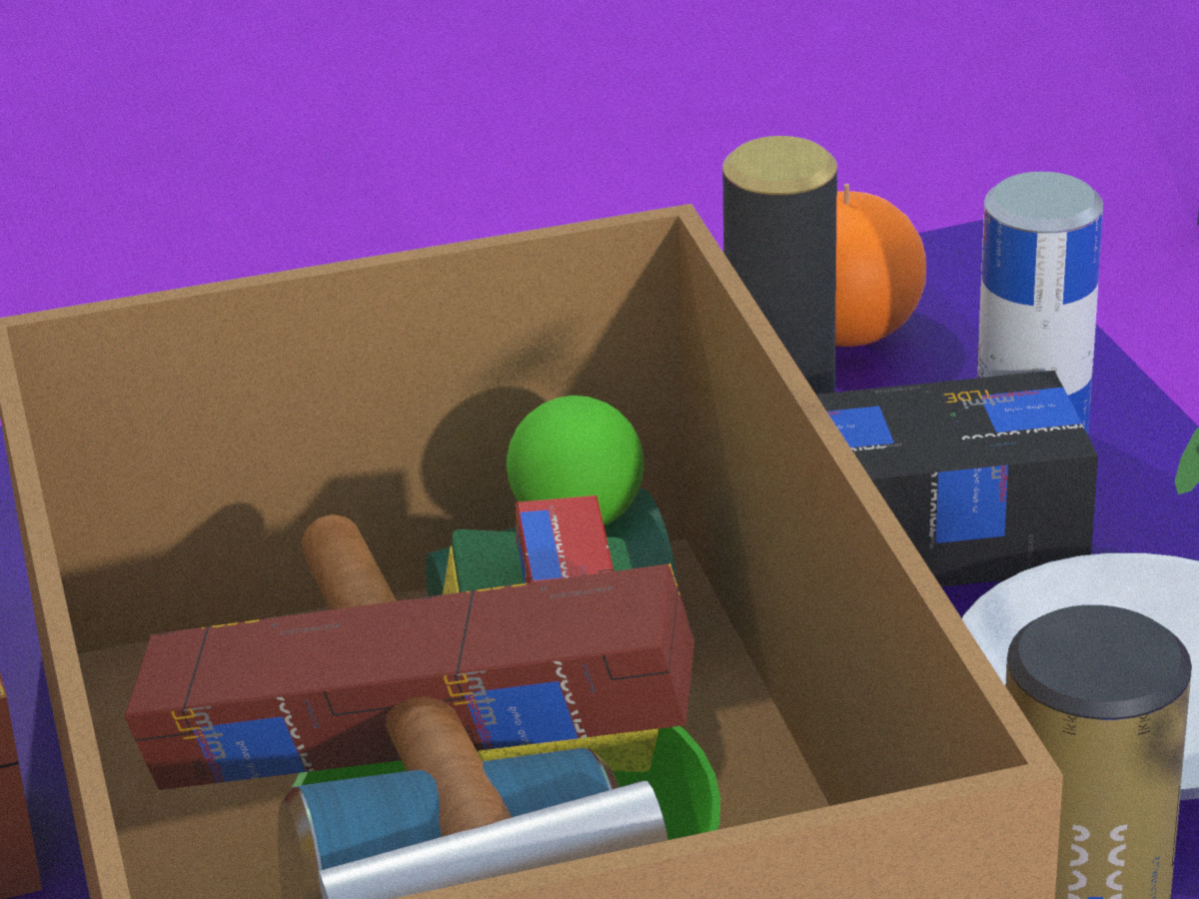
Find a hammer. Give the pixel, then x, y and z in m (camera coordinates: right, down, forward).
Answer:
(461, 774), at (-0.046, 0.108, 0.986)

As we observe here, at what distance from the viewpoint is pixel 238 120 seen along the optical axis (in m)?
3.20

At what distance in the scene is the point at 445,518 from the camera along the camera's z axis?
4.268 ft

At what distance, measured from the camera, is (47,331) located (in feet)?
3.93

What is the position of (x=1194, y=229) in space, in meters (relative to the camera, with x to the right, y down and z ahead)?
(0.589, -0.218, 2.926)

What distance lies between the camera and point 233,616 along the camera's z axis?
1.30 m

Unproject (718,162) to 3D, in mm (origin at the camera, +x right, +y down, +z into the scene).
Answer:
(124, -299, 3080)

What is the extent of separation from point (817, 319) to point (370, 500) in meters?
0.24

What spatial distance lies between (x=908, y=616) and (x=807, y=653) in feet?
0.47

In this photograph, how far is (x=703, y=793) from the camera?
1.11 m

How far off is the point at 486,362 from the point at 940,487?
20.4cm

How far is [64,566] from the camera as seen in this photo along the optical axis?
1.26m

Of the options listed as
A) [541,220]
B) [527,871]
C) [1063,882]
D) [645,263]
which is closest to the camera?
[527,871]

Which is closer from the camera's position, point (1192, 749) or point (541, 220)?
point (1192, 749)

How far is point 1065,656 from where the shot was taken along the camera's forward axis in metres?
1.06

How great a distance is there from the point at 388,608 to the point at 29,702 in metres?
0.26

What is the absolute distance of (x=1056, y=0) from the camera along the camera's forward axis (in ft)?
11.10

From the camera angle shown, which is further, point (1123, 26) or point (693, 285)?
point (1123, 26)
